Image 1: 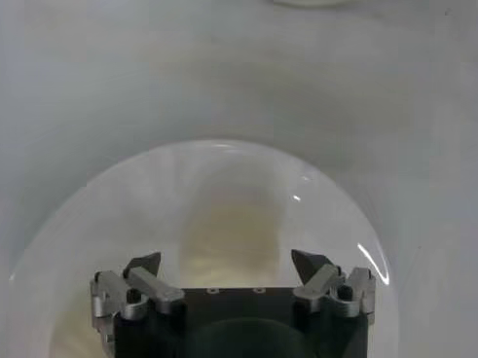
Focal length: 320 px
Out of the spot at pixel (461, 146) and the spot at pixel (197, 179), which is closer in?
The spot at pixel (197, 179) is nearer the lens.
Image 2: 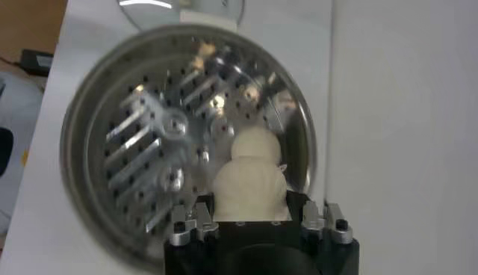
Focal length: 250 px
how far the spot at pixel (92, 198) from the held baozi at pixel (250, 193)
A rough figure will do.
Best guess: 199 mm.
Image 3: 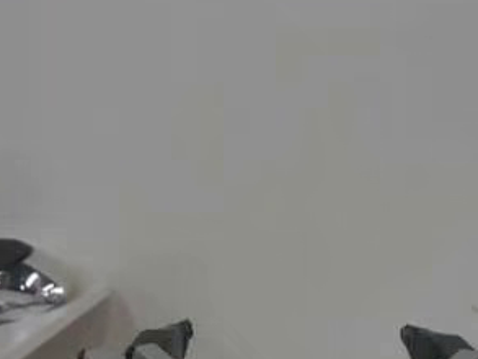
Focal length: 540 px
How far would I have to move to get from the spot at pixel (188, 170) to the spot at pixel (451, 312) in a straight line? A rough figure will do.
Approximately 374 mm.
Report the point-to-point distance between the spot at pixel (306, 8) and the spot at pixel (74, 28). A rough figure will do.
About 287 mm, straight-line.
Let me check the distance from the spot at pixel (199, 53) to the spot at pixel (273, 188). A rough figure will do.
~187 mm
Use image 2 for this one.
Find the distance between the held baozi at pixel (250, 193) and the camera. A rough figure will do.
Roughly 214 mm from the viewpoint.
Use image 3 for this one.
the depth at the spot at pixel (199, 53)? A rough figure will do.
The depth is 664 mm.
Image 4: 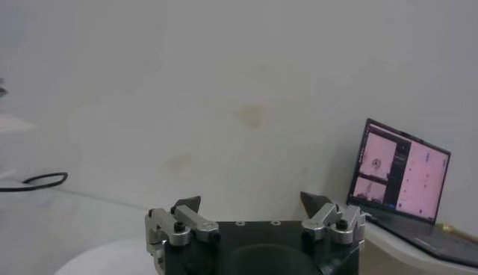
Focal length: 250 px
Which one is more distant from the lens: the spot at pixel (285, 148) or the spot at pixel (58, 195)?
The spot at pixel (285, 148) is further.
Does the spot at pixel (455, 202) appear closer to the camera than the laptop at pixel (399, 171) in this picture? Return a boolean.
False
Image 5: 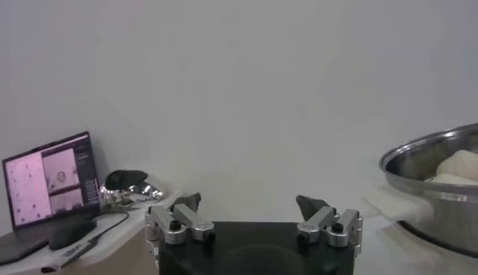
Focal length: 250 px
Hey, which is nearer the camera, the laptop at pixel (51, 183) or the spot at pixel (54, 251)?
That's the spot at pixel (54, 251).
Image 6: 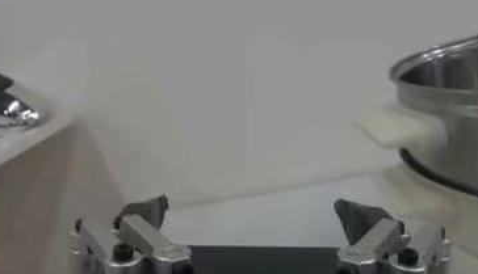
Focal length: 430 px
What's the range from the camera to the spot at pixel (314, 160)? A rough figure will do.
Estimated at 710 mm.
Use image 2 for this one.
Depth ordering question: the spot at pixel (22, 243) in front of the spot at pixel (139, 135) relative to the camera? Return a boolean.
False
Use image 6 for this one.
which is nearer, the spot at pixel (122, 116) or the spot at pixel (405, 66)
The spot at pixel (405, 66) sits closer.
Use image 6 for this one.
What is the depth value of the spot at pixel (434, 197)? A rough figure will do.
Somewhere near 332 mm.
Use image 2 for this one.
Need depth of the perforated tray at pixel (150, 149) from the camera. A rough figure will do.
That's 332 mm.
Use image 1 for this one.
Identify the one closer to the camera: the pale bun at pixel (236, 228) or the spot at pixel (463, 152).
The pale bun at pixel (236, 228), it seems.
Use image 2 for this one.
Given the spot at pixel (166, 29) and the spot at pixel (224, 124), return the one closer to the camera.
It's the spot at pixel (166, 29).
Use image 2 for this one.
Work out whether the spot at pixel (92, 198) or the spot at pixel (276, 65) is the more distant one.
the spot at pixel (276, 65)
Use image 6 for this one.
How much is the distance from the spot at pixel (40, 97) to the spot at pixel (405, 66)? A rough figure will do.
That's roughly 560 mm.
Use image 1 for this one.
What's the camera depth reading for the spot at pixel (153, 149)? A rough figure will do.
About 247 mm.
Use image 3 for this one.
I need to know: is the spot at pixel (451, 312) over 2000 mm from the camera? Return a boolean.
False
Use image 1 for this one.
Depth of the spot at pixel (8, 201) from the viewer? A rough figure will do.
Estimated at 220 mm.
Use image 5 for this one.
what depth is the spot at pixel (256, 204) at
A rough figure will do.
That's 674 mm.
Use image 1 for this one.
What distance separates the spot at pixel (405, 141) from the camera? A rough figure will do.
Its depth is about 310 mm.
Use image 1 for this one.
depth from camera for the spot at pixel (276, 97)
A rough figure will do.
About 276 mm.
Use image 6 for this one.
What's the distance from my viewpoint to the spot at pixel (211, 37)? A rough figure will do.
The camera is 658 mm from the spot at pixel (211, 37).
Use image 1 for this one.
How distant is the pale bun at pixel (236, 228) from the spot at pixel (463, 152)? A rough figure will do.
Close to 239 mm.
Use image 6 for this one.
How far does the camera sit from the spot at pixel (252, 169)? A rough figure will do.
Approximately 720 mm.
